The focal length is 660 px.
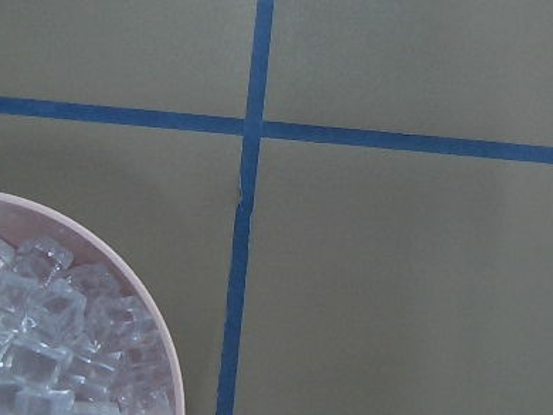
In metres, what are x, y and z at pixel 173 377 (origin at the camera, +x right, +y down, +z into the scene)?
(-0.044, 0.073, 0.279)

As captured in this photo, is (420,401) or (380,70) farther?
(380,70)

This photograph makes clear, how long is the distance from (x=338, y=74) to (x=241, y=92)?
0.192 ft

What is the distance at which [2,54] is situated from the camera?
1.325 feet

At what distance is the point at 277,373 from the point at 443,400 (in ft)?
0.32

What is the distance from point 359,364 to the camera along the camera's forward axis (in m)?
0.37

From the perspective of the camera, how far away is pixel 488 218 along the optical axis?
15.06 inches

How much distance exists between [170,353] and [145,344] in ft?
0.15

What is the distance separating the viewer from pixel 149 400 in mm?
314

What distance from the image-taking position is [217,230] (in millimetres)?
385

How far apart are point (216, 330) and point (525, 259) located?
18.6 centimetres

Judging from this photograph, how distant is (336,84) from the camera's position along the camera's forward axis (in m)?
0.40

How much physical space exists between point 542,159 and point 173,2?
23.9 centimetres

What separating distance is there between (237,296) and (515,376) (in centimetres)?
16.8

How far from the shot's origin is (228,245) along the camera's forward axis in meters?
0.38

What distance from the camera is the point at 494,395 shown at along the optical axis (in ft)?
1.21

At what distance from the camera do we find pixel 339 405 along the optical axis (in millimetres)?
369

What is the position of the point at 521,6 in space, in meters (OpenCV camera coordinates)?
(0.148, -0.121, 0.401)

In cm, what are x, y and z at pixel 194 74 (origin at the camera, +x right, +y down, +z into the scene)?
(-4.8, -7.9, 39.9)

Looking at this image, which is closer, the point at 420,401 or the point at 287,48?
the point at 420,401
